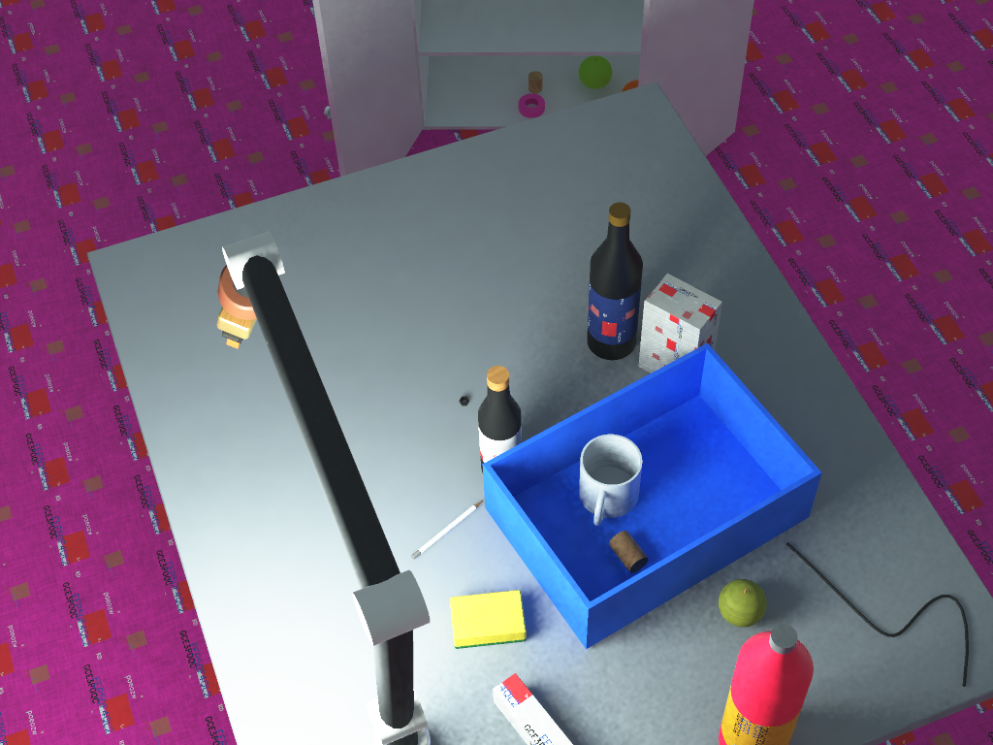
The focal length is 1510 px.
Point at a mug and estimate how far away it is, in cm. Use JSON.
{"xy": [610, 476], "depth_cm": 218.6}
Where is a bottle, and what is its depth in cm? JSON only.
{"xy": [615, 290], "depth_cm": 217.5}
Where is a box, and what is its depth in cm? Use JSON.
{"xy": [676, 322], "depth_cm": 216.2}
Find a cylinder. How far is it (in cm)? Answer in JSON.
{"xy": [628, 551], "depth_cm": 208.4}
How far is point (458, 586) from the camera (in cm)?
209.8
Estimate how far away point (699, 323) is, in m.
2.147
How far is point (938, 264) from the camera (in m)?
3.382
